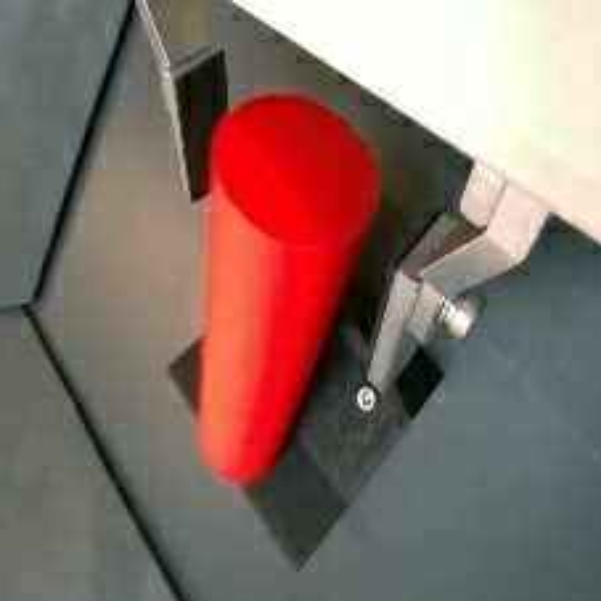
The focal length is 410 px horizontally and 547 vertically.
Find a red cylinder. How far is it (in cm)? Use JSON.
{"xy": [295, 191], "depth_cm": 11.6}
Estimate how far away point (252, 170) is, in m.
0.117
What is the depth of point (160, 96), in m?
0.293
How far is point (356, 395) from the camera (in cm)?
22.8
